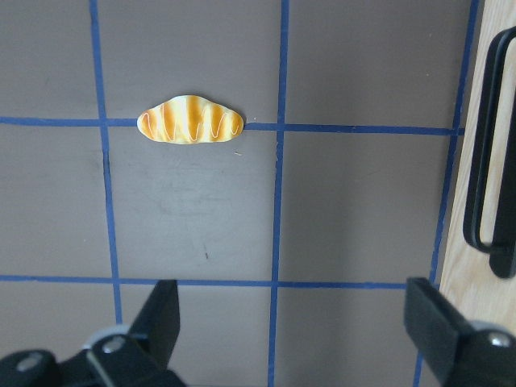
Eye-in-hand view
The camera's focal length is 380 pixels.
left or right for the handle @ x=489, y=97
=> My answer: right.
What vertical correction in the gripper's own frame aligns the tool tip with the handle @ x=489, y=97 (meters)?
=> Move 0.084 meters up.
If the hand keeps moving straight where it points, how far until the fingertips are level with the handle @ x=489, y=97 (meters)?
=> I'd say 0.171 meters.
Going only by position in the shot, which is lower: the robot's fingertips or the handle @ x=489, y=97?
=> The robot's fingertips are lower in the shot.
